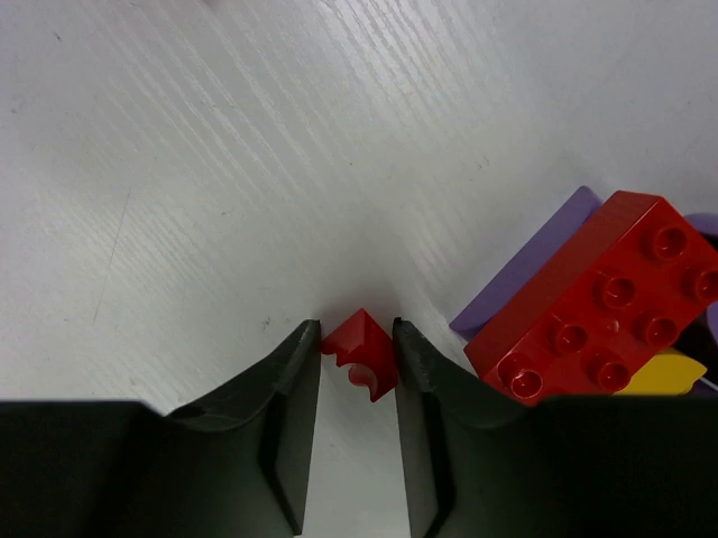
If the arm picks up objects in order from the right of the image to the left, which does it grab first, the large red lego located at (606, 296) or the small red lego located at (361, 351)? the large red lego
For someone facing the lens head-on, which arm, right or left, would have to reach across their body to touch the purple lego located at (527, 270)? right
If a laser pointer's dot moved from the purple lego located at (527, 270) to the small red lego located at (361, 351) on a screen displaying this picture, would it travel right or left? left
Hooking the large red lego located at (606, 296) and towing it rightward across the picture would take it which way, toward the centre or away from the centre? away from the centre
